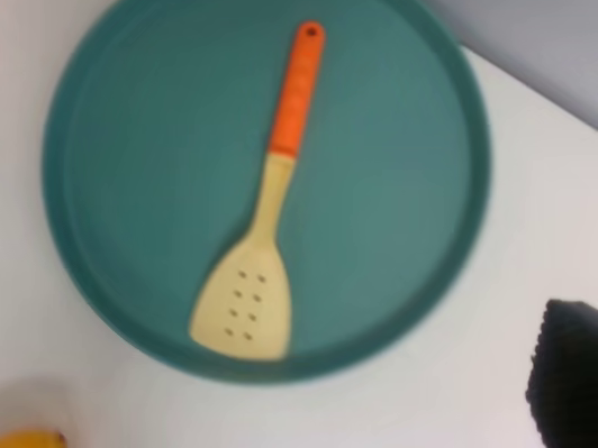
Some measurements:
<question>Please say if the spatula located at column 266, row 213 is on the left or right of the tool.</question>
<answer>right</answer>
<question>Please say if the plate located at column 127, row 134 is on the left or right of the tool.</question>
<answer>left</answer>
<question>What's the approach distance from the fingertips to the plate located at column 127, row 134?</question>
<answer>~24.0 cm</answer>
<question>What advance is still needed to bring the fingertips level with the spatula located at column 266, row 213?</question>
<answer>~21.0 cm</answer>
